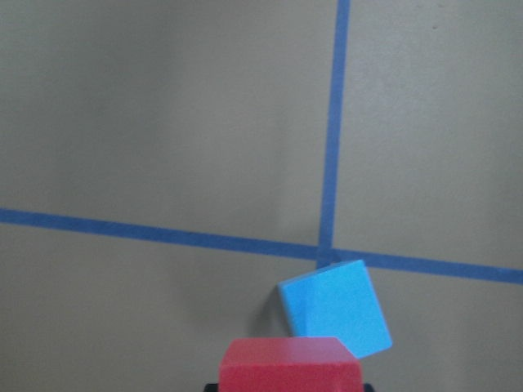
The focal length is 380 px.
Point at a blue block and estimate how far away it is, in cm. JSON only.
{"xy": [331, 301], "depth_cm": 21.9}
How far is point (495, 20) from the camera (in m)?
0.30
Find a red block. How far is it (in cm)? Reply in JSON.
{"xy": [257, 363], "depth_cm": 13.9}
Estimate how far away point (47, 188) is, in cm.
27.1
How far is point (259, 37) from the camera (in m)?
0.29
